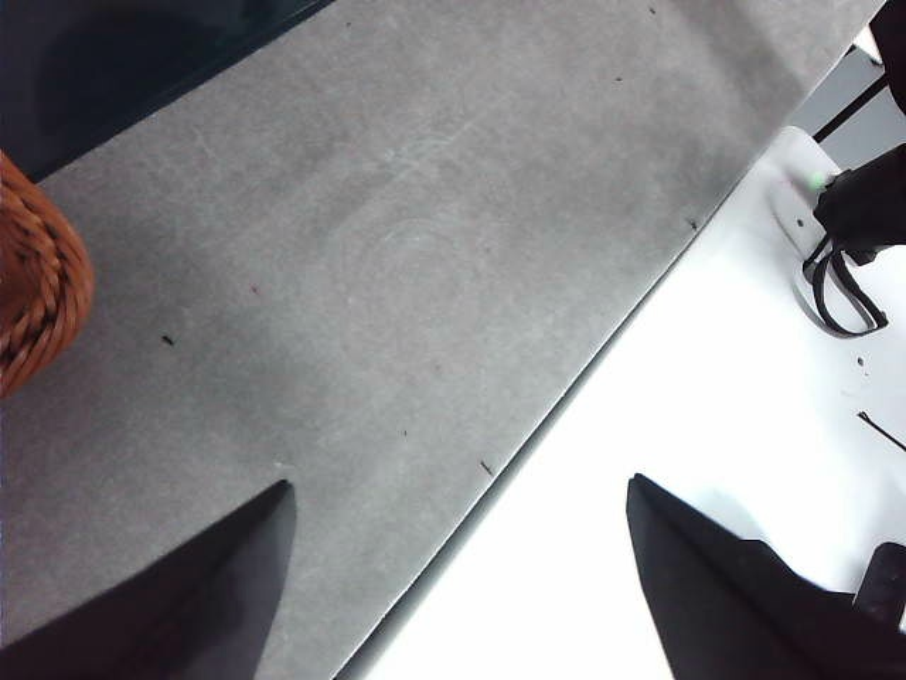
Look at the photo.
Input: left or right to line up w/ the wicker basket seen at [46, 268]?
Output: left
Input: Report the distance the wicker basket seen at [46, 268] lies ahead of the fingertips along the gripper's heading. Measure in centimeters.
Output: 9.8 centimeters
